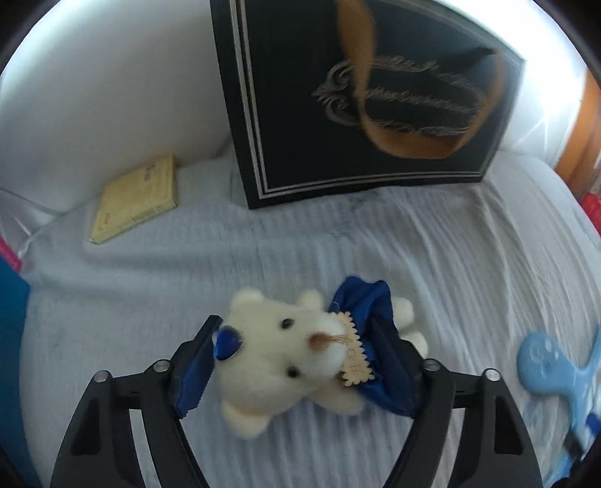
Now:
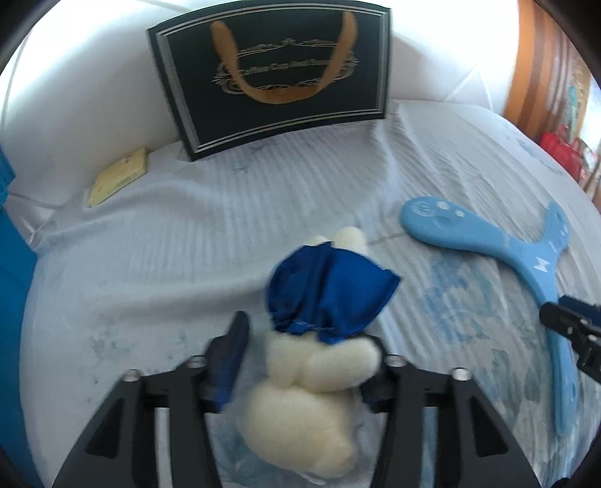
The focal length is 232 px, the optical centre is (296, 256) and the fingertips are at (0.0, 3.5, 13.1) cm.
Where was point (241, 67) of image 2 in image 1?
[369, 85]
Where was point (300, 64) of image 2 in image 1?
[432, 102]
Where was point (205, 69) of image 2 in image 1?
[308, 70]
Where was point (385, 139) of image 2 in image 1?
[494, 225]
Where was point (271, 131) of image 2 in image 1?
[373, 183]
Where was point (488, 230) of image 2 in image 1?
[567, 370]
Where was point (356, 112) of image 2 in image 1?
[462, 173]
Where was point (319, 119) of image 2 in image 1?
[427, 177]
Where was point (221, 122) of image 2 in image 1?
[308, 164]
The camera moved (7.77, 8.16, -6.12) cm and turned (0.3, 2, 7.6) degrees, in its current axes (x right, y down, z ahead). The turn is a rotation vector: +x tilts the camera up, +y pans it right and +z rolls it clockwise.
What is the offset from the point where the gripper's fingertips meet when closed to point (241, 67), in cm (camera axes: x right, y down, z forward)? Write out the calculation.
In image 1: (369, 85)
Lens distortion: too large to triangulate
Depth by eye ≈ 17.1 cm
Right of the camera ≈ -5.5 cm
Down from the camera ≈ -18.9 cm
From the fingertips = (right, down, depth) − fingertips = (-5.5, -18.9, 17.1) − (0.0, 3.5, 13.1) = (-5.5, -22.4, 4.0) cm
Between the fingers? no
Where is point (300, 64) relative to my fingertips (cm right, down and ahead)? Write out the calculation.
In image 1: (432, 102)
Lens distortion: too large to triangulate
Depth by eye ≈ 18.4 cm
Right of the camera ≈ 0.5 cm
Down from the camera ≈ -20.5 cm
From the fingertips = (right, down, depth) − fingertips = (0.5, -20.5, 18.4) − (0.0, 3.5, 13.1) = (0.5, -24.0, 5.3) cm
Between the fingers? no
